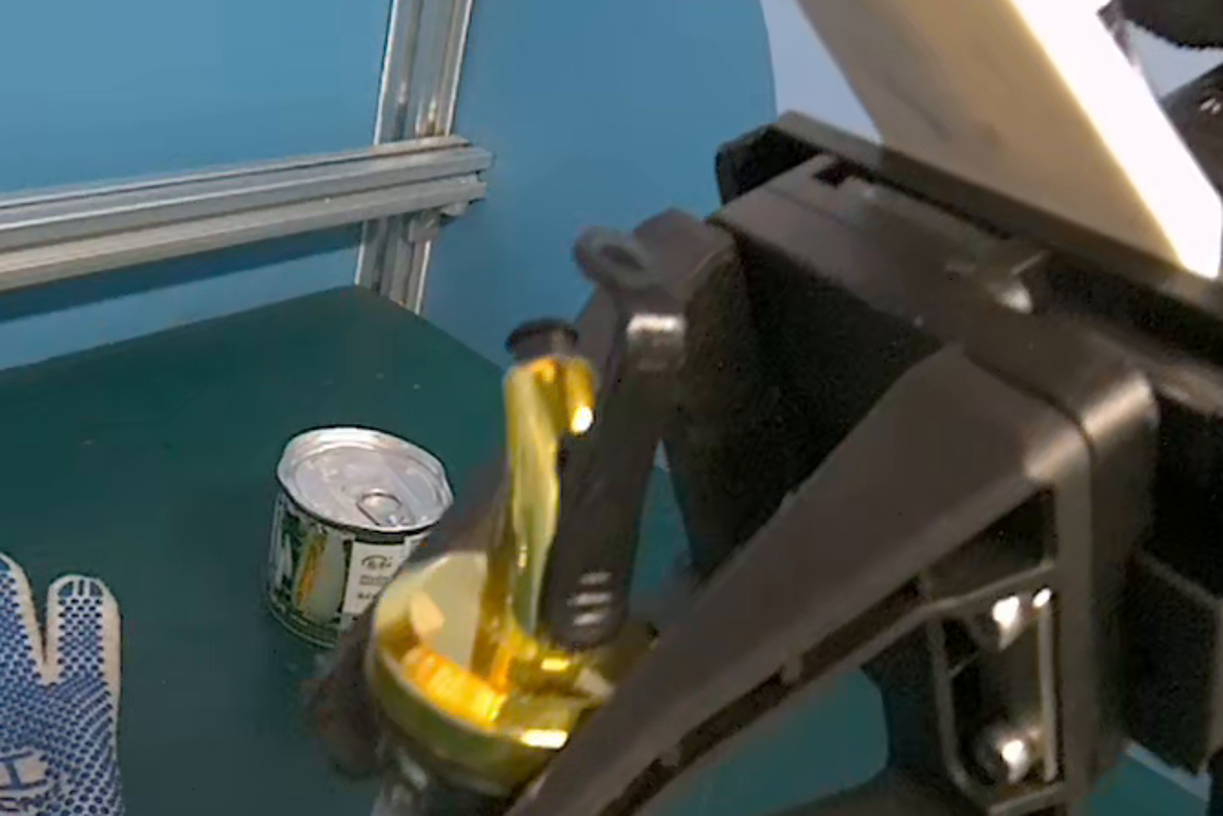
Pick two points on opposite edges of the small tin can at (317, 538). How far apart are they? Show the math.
Real size ≈ 8.3 cm
Endpoints: (270, 597), (398, 438)
Apparent size = √((398 - 270)² + (597 - 438)²) = 204 px
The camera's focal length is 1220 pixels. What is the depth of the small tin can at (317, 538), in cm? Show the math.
Depth = focal length × real size / apparent size = 1220 × 8.3 / 204 = 49.6 cm
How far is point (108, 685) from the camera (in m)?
0.454
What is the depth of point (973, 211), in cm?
13.8
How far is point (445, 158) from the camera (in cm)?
74.5
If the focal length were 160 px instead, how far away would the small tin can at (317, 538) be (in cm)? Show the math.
Depth = focal length × real size / apparent size = 160 × 8.3 / 204 = 6.5 cm
